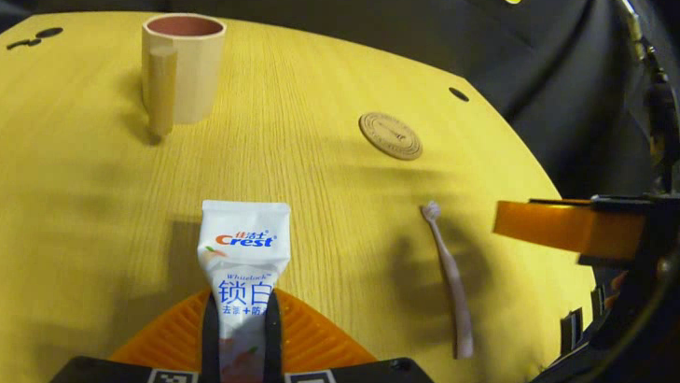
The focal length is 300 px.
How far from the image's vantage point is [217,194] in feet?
0.712

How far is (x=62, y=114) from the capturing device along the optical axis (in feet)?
0.615

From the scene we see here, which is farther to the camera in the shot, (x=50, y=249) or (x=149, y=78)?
(x=149, y=78)

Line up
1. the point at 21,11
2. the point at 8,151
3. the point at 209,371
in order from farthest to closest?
the point at 21,11 → the point at 8,151 → the point at 209,371

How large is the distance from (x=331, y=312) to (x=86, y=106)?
1.032 ft

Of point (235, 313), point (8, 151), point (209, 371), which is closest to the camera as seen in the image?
point (209, 371)

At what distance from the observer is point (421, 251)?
270mm

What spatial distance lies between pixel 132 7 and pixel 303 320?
2.090 feet

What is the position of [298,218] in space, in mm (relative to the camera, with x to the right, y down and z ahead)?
(-32, 24, 236)

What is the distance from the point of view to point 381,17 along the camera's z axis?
51.8cm

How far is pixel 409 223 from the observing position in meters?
0.285

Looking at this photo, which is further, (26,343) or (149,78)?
(149,78)

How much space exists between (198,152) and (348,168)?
0.481 ft

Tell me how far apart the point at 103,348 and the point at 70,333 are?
2.3 centimetres

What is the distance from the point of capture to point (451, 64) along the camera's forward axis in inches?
26.49

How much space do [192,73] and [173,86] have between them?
1.59 inches

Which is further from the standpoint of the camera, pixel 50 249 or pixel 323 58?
pixel 323 58

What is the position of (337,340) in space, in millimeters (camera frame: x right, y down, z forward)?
(3, 64, 102)

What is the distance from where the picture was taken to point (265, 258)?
13.5 centimetres

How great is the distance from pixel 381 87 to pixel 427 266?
33.2 centimetres

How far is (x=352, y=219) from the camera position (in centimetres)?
25.9

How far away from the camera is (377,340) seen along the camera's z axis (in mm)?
197

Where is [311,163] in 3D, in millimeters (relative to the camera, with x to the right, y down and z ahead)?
(-27, -31, 284)
